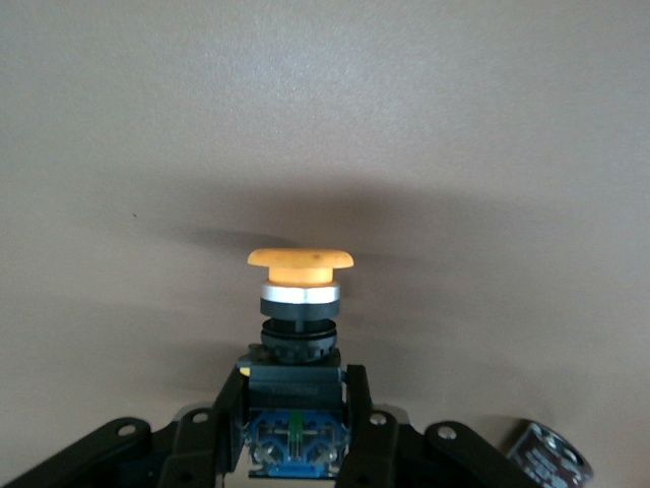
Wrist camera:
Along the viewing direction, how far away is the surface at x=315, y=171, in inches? around 6.5 inches
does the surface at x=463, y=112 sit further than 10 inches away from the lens no
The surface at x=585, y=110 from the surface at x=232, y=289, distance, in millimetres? around 167 millimetres
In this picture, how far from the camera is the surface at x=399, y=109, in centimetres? around 15.9 centimetres
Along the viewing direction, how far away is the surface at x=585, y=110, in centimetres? around 15.7 centimetres
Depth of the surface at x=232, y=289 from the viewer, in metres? around 0.179 metres
